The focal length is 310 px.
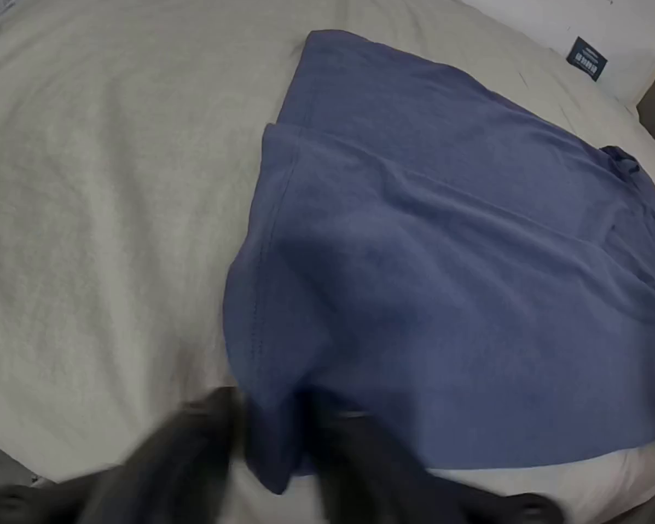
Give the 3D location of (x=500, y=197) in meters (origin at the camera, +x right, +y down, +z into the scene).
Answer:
(0.138, -0.049, 0.222)

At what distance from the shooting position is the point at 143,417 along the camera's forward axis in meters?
0.10

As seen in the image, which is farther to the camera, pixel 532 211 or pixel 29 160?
pixel 532 211

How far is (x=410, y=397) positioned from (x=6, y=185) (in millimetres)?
273

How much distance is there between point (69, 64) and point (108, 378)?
28.0 centimetres

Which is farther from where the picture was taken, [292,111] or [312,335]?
[292,111]

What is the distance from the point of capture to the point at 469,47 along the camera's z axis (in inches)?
13.75

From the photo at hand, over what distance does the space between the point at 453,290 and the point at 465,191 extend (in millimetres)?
82

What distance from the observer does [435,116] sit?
246 millimetres

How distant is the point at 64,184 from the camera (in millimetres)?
131

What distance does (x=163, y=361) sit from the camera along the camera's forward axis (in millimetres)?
110

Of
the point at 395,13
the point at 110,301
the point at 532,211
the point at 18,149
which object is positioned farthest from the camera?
the point at 395,13

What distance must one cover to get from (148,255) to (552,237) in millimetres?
282

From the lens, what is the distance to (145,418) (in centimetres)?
9.8

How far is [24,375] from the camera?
86 mm

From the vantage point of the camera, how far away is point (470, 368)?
161 millimetres

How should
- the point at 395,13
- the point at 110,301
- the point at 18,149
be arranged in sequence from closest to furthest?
1. the point at 110,301
2. the point at 18,149
3. the point at 395,13

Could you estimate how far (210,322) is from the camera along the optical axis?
0.12 meters

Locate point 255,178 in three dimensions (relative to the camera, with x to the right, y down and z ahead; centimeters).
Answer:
(-3.8, -4.5, 16.2)

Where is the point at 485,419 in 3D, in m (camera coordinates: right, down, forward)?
(0.093, 0.089, 0.153)

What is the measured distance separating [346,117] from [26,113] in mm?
258

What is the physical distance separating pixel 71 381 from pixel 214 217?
0.334ft
